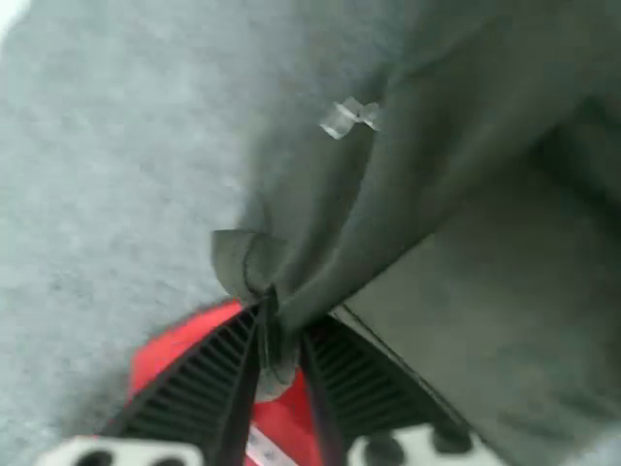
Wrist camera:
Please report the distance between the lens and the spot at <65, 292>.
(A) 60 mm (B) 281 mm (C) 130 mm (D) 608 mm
B
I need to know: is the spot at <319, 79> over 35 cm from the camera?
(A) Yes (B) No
B
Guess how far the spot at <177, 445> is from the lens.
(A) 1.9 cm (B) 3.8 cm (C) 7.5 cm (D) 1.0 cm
C
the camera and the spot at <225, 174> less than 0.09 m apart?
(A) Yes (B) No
B
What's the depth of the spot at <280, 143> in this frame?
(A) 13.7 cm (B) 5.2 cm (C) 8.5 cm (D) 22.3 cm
D
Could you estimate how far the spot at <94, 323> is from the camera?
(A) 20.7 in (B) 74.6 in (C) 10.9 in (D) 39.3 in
C
